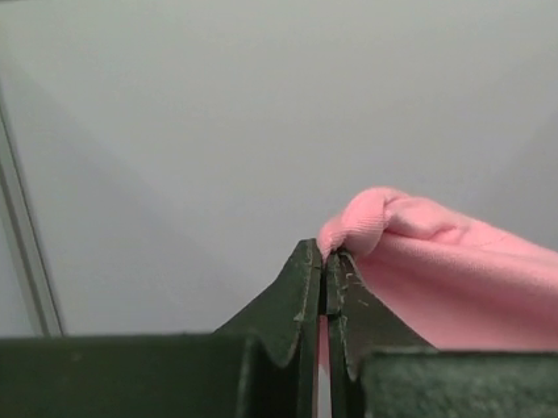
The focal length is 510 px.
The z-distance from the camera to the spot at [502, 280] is 14.0 centimeters.
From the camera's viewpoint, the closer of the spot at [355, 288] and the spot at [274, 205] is the spot at [355, 288].
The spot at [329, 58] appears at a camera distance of 75.3 centimeters.
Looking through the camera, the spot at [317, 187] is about 79.0 centimeters away.
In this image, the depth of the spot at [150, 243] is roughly 78.6 centimeters.
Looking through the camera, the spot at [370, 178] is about 79.5 centimeters away.
